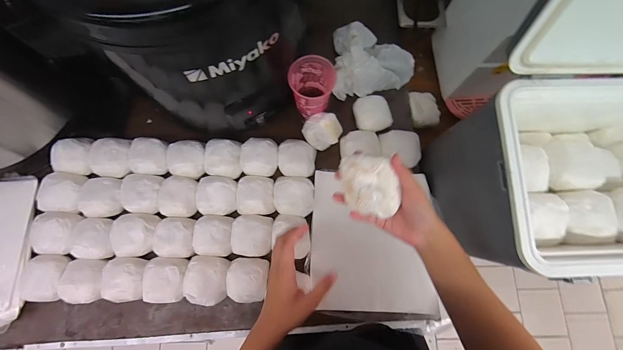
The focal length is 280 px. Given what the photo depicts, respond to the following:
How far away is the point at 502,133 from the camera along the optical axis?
36.2 cm

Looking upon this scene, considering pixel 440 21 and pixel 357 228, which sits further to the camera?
pixel 440 21

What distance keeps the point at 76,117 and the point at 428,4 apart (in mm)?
850

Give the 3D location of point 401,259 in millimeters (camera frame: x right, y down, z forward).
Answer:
(174, 165, 544)

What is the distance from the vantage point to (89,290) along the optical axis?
1.678 ft

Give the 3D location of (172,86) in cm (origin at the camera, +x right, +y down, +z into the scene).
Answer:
(-25.0, -16.0, 50.4)

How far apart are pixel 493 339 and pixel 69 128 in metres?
0.842

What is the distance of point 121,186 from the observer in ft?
1.845

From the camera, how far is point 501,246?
0.368m

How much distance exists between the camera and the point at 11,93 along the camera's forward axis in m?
0.512

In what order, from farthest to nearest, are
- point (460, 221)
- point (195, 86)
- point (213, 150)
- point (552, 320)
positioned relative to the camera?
point (552, 320) > point (213, 150) > point (195, 86) > point (460, 221)

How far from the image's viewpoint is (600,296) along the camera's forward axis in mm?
1330

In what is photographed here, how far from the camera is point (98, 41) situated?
35.9 centimetres

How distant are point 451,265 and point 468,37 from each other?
0.500 meters

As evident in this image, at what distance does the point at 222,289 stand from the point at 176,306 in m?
0.103

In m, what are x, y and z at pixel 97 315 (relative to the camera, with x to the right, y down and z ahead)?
(-0.414, 0.271, 0.542)

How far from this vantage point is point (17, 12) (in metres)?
0.329

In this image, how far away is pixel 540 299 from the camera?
1322 millimetres

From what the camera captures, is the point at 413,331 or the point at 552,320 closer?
the point at 413,331

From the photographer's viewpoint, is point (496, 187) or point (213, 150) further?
point (213, 150)

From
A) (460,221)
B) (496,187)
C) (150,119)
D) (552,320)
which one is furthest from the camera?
(552,320)

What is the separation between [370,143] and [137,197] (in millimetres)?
483

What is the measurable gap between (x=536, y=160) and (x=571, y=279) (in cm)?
15.7
